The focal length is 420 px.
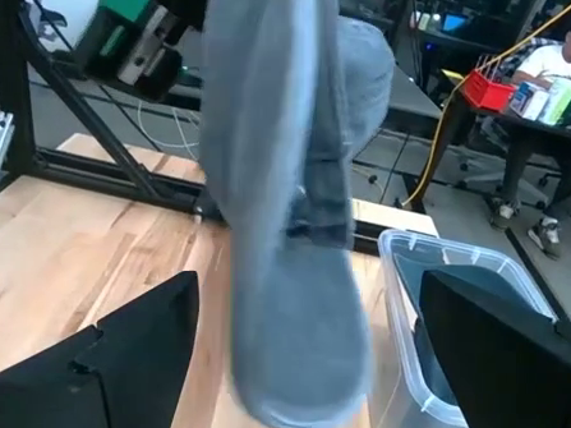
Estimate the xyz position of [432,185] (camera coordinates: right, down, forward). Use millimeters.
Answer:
(1127, -216, 3202)

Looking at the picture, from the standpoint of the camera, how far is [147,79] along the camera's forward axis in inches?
9.37

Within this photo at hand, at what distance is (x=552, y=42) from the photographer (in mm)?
2778

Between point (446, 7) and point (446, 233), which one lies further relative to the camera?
point (446, 7)

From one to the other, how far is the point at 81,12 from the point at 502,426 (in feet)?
12.721

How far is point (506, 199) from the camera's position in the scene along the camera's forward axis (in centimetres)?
290.6

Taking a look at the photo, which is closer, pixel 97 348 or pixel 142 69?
pixel 97 348

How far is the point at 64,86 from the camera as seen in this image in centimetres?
60.9

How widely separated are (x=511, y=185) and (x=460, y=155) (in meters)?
0.904

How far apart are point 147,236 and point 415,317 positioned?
420 millimetres

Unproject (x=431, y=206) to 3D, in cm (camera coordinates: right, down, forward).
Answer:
(101.6, -5.4, 291.2)

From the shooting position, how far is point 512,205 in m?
2.902

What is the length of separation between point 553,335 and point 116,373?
0.071m

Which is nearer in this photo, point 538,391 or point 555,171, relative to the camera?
point 538,391

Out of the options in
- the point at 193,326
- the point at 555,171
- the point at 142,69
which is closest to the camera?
the point at 193,326

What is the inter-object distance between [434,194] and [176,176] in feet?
8.668

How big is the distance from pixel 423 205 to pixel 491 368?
2.972 m

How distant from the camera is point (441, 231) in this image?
2.657 m

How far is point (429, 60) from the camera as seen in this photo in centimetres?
354.7

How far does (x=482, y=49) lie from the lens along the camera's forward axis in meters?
3.393

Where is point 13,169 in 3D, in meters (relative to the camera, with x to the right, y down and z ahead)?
(-0.462, -0.076, 0.689)

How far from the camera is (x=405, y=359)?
36.2 centimetres

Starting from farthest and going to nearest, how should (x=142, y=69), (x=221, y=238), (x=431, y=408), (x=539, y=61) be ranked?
(x=539, y=61) → (x=221, y=238) → (x=431, y=408) → (x=142, y=69)
